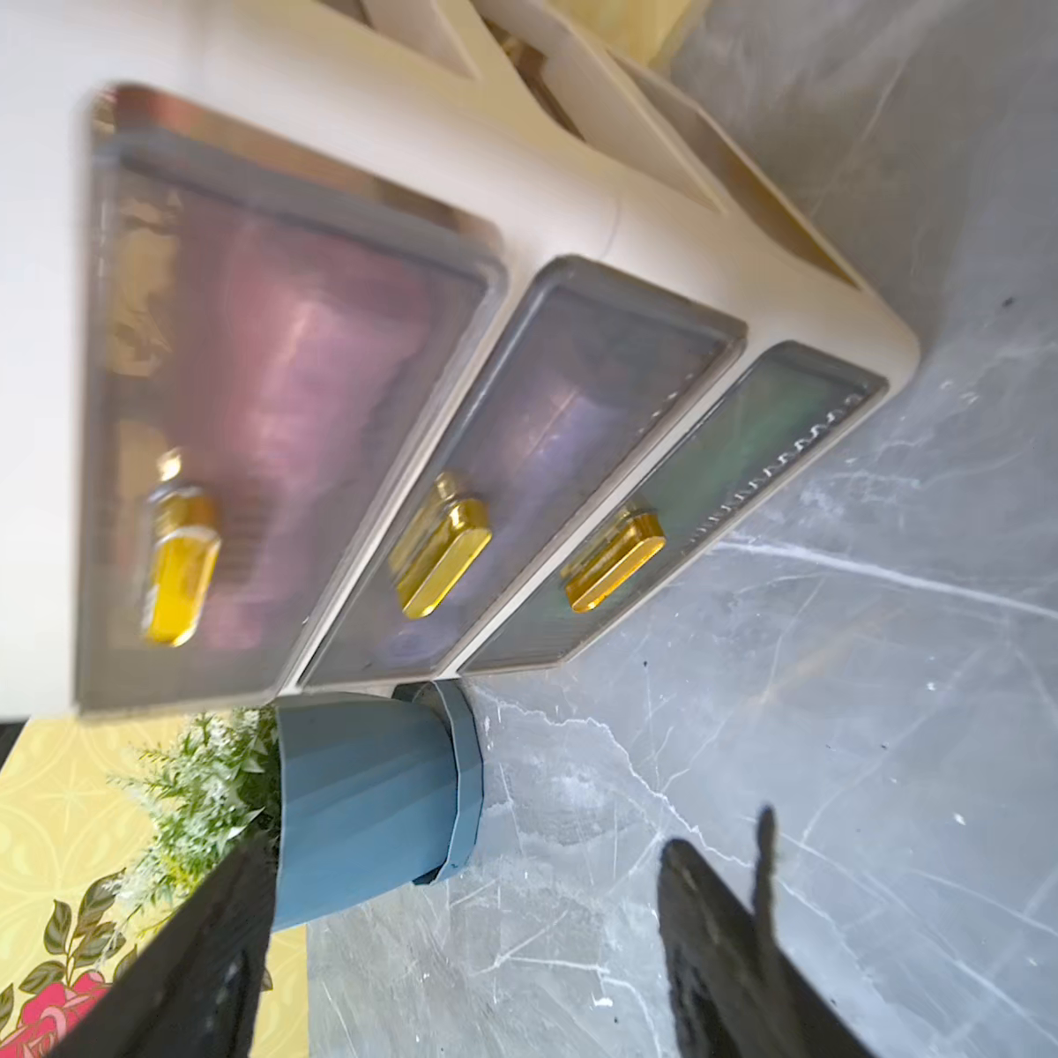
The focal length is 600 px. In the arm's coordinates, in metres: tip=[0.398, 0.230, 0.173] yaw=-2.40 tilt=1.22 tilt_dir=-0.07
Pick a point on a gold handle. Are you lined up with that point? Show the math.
Gold handle: at (633, 541)
Spot straight below the gripper: (965, 808)
Gap right in the image ≈ -0.052 m
Gap up in the image ≈ 0.078 m
Image right, in the arm's axes = (cos(yaw), sin(yaw)) = (cos(-2.40), sin(-2.40)) = (-0.737, -0.675)
Image up, in the arm's axes = (-sin(yaw), cos(yaw)) = (0.675, -0.737)
Move = gap right × image right + gap up × image up = -0.052 × (-0.737, -0.675) + 0.078 × (0.675, -0.737) = (0.091, -0.022) m
Goal = tip + move = (0.398, 0.230) + (0.091, -0.022) = (0.489, 0.208) m
Length of the move = √(0.091² + (-0.022)²) = 0.094 m
Lined up (within 0.02 m)? 0.094 ≥ 0.02, so no
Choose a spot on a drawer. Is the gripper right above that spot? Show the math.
Drawer: at (609, 350)
Spot straight below the gripper: (965, 808)
Gap right in the image ≈ 0.002 m
Gap up in the image ≈ 0.100 m
Image right, in the arm's axes = (cos(yaw), sin(yaw)) = (cos(-2.40), sin(-2.40)) = (-0.737, -0.675)
Image up, in the arm's axes = (-sin(yaw), cos(yaw)) = (0.675, -0.737)
Move = gap right × image right + gap up × image up = 0.002 × (-0.737, -0.675) + 0.100 × (0.675, -0.737) = (0.066, -0.075) m
Goal = tip + move = (0.398, 0.230) + (0.066, -0.075) = (0.464, 0.155) m
Length of the move = √(0.066² + (-0.075)²) = 0.100 m
Lined up (within 0.02 m)? 0.100 ≥ 0.02, so no
